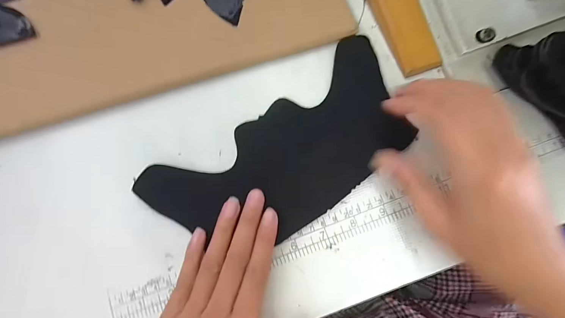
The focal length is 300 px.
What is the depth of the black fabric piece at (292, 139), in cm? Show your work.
Opposite edges: (137, 197), (371, 44)
True size ≈ 23.1 cm
Size in the image = sqrt((371 - 137)^2 + (197 - 44)^2) = 280 px
Distance = focal length * true size / size in the image = 300 * 23.1 / 280 = 24.8 cm
